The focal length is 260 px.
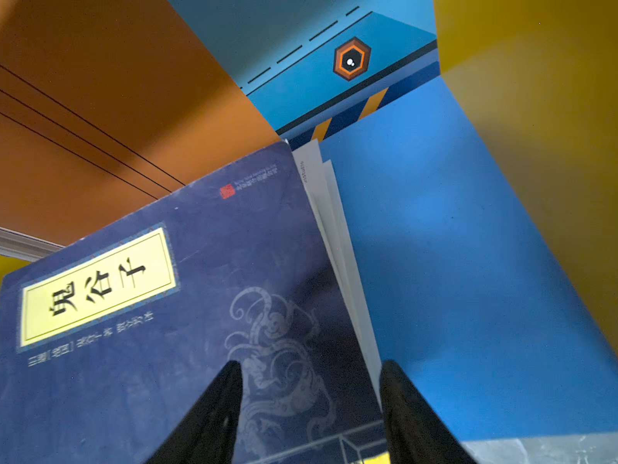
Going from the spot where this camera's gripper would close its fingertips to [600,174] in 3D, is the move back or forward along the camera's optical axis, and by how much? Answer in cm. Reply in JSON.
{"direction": "back", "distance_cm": 2.1}

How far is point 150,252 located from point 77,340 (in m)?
0.056

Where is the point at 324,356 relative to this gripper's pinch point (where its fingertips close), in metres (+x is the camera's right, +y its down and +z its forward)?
(0.007, 0.000, 0.013)

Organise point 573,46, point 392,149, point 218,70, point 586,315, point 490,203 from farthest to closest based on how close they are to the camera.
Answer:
1. point 218,70
2. point 392,149
3. point 490,203
4. point 586,315
5. point 573,46

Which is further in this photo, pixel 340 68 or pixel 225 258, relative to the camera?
pixel 340 68

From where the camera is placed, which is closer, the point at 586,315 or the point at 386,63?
the point at 586,315

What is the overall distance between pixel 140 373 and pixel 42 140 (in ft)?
1.408

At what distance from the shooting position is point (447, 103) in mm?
177

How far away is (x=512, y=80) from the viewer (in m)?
0.100

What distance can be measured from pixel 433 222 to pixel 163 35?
1.054 ft

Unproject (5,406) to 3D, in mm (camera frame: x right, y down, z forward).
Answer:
(-156, 84, 136)

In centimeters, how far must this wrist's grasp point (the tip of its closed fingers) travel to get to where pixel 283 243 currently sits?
5.3

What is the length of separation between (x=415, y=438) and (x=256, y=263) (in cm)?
8.6

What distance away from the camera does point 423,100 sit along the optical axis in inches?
7.38

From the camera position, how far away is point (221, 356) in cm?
11.8

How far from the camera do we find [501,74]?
106 millimetres

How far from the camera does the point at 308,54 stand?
0.300 meters

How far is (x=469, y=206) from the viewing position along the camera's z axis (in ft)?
0.481

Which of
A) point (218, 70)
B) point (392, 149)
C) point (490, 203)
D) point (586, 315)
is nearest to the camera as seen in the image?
point (586, 315)

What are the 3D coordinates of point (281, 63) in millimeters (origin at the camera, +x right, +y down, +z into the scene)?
(-33, -188, 306)

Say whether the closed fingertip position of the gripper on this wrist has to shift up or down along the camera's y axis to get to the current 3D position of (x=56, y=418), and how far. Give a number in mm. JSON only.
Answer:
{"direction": "down", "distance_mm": 37}

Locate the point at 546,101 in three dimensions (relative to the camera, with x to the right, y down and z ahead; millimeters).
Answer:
(79, -41, 85)

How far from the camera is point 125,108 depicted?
340 millimetres

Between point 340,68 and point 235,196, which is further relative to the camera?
point 340,68

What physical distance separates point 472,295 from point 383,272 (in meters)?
0.047

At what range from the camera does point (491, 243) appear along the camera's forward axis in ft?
0.444

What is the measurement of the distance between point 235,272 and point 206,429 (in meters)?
0.067
